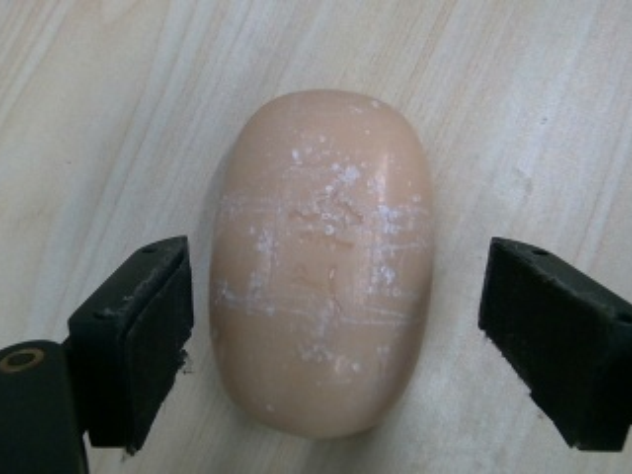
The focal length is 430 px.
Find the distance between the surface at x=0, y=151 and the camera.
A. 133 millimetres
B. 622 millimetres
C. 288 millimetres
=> A
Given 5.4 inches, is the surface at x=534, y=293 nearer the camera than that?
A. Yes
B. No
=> A
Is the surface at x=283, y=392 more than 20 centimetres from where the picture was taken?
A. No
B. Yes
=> A
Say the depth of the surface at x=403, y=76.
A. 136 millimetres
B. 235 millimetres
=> A
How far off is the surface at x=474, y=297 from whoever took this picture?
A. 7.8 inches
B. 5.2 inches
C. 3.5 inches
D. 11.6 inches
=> B
